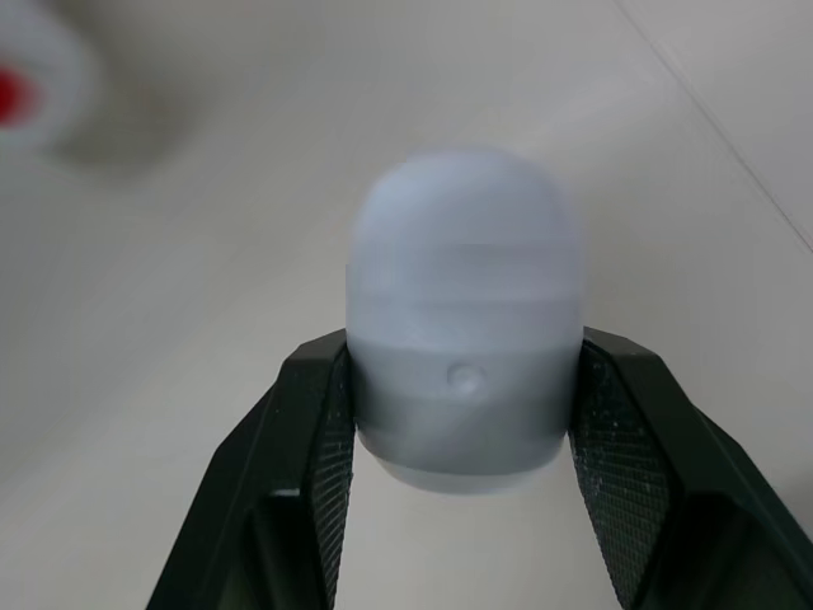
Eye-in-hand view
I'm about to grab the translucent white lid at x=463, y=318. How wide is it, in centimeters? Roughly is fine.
roughly 4 centimeters
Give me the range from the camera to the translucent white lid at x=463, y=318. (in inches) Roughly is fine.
The camera is 3 inches from the translucent white lid at x=463, y=318.
